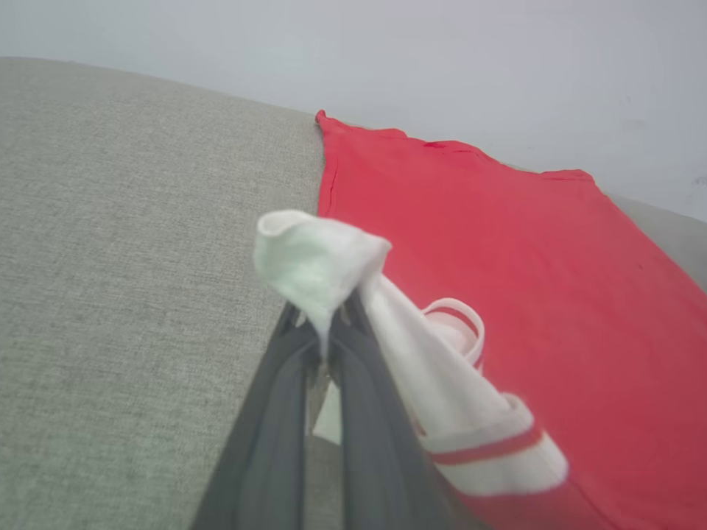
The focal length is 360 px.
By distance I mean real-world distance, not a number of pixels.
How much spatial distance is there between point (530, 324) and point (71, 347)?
24.2cm

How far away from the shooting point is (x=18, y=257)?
0.162 metres

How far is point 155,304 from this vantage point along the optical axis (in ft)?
0.543

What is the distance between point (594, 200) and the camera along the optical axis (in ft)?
1.360

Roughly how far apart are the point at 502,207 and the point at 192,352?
0.928 ft

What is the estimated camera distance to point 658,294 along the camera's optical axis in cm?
29.8

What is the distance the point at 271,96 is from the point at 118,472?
53.9 centimetres

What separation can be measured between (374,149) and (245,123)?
0.125 metres

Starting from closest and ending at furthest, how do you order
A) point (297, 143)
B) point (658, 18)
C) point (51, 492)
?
point (51, 492)
point (297, 143)
point (658, 18)

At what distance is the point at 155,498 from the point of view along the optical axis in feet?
0.400

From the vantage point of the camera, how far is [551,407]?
192 millimetres

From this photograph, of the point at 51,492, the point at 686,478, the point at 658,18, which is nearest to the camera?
the point at 51,492

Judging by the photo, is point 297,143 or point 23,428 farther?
point 297,143

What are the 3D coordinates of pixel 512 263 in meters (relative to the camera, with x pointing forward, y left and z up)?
(0.267, -0.115, 0.001)

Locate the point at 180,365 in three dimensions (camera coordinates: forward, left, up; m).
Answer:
(0.151, 0.074, -0.043)

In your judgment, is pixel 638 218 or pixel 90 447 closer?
pixel 90 447

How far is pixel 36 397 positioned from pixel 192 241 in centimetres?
9.9

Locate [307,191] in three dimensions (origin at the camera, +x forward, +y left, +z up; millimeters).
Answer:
(263, 34, 55)

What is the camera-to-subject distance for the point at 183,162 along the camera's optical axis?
0.248 m

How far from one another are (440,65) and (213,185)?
0.441m

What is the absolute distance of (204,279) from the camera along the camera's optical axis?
0.182 meters

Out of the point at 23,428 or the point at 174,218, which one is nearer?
the point at 23,428

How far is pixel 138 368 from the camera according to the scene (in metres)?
0.146
